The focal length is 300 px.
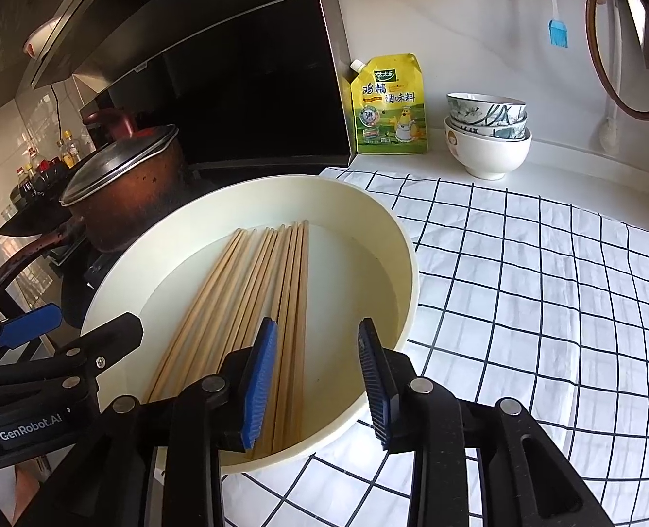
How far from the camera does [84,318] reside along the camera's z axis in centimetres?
33.0

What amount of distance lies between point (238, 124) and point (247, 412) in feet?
1.805

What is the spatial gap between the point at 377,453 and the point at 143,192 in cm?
33.8

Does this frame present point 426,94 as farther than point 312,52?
Yes

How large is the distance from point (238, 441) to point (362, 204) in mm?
223

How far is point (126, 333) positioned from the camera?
11.5 centimetres

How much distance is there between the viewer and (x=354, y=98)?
1.474ft

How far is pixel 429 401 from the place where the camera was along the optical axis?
0.067m

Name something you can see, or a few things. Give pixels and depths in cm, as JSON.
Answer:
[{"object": "white checked cloth", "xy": [558, 298], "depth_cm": 22.1}, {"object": "cream round basin", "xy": [405, 240], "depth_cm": 19.8}, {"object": "brown lidded pot", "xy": [131, 191], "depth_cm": 27.3}, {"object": "yellow pouch", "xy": [388, 106], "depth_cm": 43.9}]

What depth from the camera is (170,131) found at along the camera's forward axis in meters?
0.305

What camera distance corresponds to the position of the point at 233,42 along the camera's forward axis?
1.259ft

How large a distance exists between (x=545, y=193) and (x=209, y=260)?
0.460 metres

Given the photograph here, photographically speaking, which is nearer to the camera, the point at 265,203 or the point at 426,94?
the point at 265,203

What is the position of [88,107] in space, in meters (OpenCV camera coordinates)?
(-0.727, -0.482, 0.611)

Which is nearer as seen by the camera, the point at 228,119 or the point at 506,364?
the point at 506,364

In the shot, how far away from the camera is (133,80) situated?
49.8cm

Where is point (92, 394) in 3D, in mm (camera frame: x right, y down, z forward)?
(-74, 43, 68)

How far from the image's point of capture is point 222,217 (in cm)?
32.8
